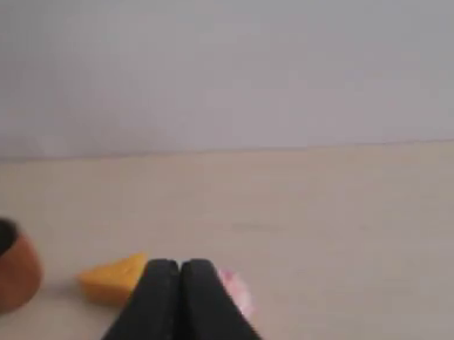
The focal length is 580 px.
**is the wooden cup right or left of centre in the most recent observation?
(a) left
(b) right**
a

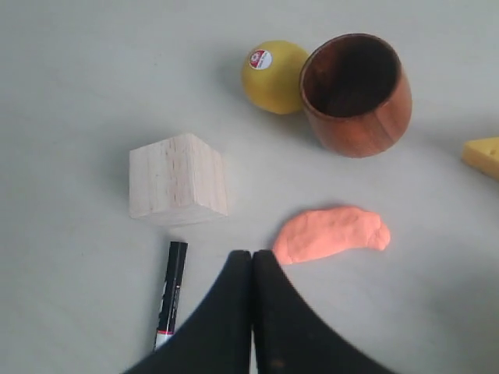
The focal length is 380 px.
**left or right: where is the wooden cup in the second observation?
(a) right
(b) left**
a

